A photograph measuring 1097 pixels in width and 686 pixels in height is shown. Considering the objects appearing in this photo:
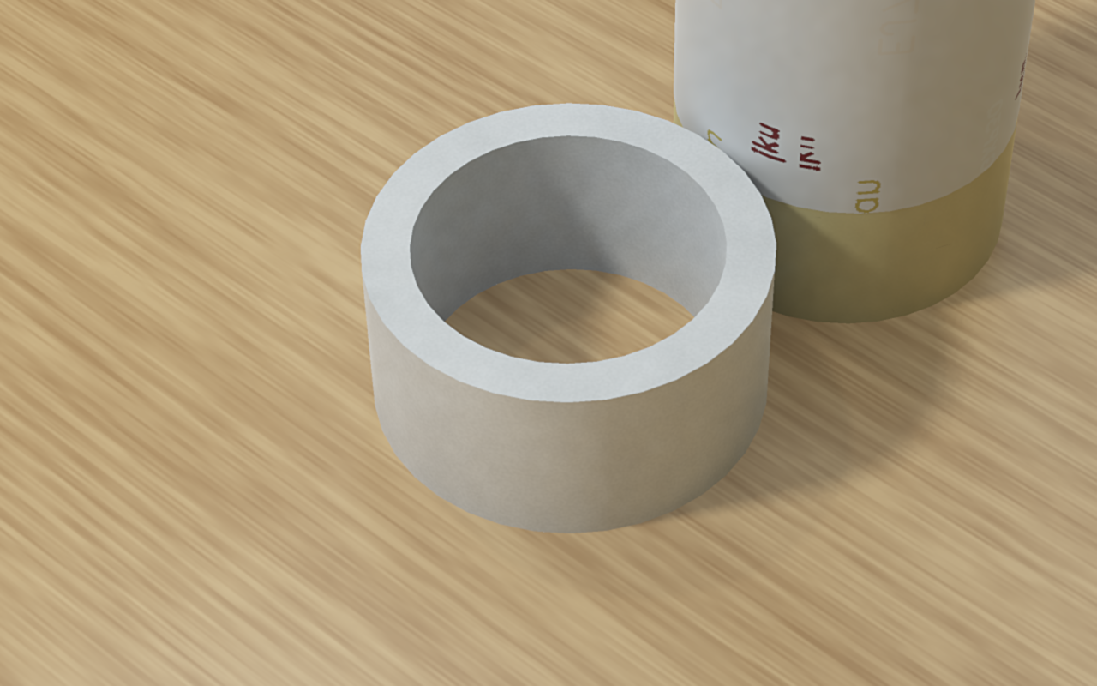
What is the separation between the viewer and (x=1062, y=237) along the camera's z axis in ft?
2.39

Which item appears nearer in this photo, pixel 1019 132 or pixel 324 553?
pixel 324 553

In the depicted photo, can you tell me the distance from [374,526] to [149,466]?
0.195ft

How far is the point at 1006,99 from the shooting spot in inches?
26.67

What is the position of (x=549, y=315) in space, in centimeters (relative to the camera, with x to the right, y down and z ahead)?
(0.0, -0.7, 71.3)

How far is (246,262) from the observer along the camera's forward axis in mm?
727

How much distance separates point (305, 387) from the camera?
69.8 cm

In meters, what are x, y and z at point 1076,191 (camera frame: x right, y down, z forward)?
(0.141, -0.040, 0.740)

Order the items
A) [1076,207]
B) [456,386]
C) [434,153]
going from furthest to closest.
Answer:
[1076,207] > [434,153] > [456,386]

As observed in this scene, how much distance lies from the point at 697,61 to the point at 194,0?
188 millimetres

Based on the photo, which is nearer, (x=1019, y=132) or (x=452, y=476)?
(x=452, y=476)

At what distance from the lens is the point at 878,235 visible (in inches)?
27.00

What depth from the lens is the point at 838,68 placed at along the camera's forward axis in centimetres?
64.5

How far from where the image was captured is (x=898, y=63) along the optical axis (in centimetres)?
64.3

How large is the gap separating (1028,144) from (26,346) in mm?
273

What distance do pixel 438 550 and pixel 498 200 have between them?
0.309 ft

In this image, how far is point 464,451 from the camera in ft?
2.14

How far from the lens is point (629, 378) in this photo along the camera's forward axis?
63.4cm

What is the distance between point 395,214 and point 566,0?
148mm

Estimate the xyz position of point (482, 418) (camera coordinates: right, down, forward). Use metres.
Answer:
(-0.015, 0.017, 0.640)

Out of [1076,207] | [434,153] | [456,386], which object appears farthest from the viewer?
[1076,207]

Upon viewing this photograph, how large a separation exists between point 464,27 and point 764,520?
19.6 cm

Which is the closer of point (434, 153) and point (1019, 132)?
point (434, 153)
